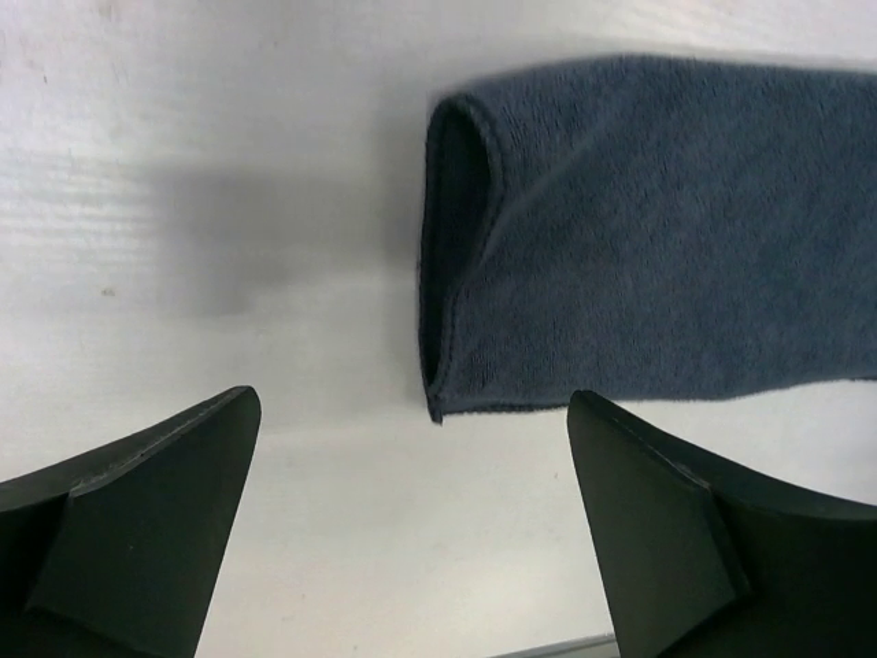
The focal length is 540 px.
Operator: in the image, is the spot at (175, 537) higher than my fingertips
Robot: No.
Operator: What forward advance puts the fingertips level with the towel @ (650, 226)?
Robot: Close to 72 mm.
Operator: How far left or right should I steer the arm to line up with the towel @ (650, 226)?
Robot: Should be 81 mm right.
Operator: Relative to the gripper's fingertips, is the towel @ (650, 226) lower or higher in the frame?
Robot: The towel @ (650, 226) is higher in the frame.
